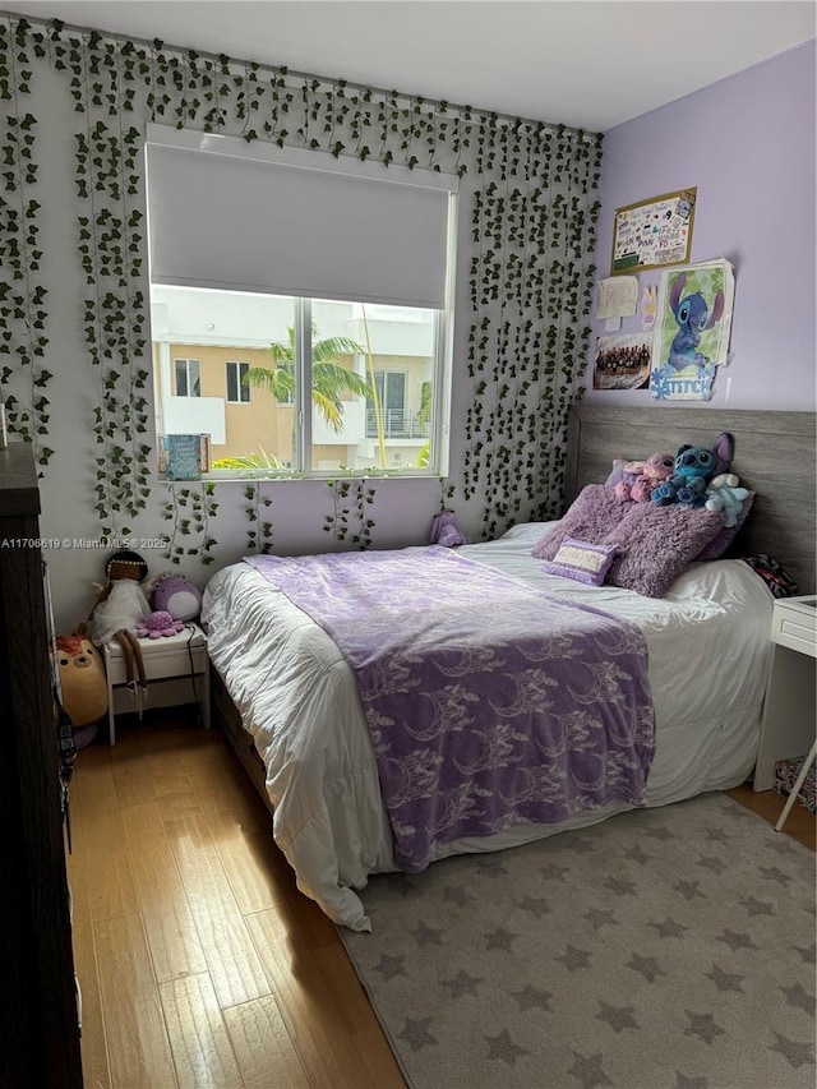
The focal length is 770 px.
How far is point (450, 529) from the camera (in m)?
4.016
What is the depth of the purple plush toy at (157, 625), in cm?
323.0
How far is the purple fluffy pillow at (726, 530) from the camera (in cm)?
309.4
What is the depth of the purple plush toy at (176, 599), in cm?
338.1
